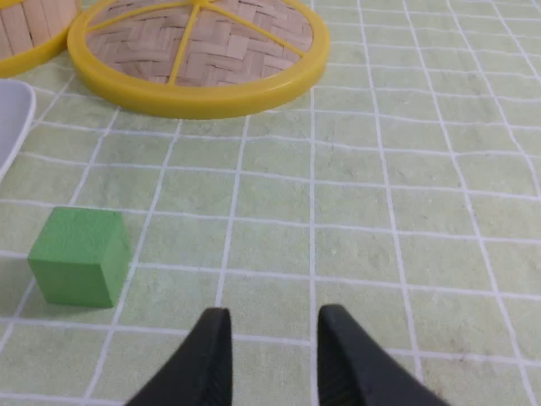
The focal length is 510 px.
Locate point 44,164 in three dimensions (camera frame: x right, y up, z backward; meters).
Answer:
(-0.139, 0.024, -0.309)

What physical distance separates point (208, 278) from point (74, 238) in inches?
2.71

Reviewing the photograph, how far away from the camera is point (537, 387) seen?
8.73 inches

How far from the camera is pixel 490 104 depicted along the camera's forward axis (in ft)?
1.240

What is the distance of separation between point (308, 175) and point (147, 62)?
0.473 feet

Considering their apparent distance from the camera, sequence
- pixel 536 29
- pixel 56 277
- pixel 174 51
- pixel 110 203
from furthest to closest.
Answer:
1. pixel 536 29
2. pixel 174 51
3. pixel 110 203
4. pixel 56 277

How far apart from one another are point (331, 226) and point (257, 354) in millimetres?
88

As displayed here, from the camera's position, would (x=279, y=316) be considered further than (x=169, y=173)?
No

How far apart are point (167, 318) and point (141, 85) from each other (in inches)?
6.94

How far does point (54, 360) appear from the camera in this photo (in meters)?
0.221

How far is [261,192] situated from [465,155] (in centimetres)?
13.6

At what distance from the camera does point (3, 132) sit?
12.35 inches

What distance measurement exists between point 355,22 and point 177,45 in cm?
18.2

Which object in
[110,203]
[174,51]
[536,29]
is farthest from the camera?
[536,29]

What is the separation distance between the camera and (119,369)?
21.9 cm

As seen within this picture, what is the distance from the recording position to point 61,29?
1.314 ft

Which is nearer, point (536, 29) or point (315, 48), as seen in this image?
point (315, 48)

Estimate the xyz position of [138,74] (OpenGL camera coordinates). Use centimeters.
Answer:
(-9.1, 8.9, -35.0)

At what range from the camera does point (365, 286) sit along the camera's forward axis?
0.840ft

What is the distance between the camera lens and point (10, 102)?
325 millimetres

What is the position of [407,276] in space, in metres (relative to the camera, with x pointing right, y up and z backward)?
(0.069, -0.037, -0.262)

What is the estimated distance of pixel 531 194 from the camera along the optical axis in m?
0.310
